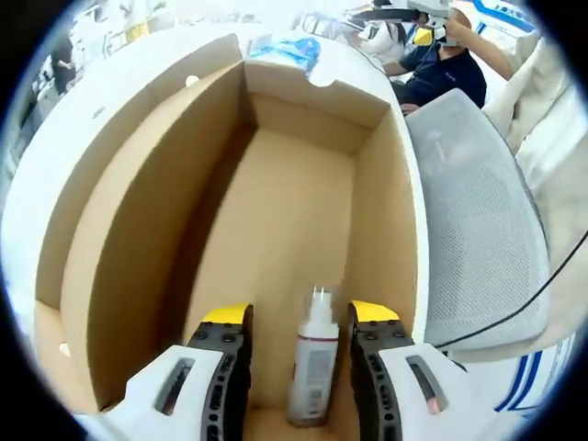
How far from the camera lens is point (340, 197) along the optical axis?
0.20 metres

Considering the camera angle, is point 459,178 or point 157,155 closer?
point 157,155

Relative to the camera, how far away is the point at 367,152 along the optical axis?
0.639 feet

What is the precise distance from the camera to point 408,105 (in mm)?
700

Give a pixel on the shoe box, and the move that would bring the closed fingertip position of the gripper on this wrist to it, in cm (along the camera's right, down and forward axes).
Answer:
(303, 212), offset (0.5, -5.6, 6.1)

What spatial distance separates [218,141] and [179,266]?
0.386 ft

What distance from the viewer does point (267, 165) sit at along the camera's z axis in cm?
19.6

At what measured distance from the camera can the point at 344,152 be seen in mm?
226

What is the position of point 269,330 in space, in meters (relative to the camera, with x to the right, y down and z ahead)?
(-0.025, 0.089, 0.135)

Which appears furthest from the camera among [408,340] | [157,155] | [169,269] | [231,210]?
[231,210]

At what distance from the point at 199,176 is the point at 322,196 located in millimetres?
120

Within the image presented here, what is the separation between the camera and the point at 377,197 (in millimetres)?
152

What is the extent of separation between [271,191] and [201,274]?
0.327 ft

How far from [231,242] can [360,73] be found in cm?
52.2

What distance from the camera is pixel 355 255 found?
162mm

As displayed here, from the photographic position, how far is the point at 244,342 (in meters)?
0.07

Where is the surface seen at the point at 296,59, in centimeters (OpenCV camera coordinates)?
(-0.9, -29.2, 26.7)

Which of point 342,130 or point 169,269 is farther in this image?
point 342,130

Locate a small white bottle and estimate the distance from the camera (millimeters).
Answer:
(314, 363), 106 millimeters
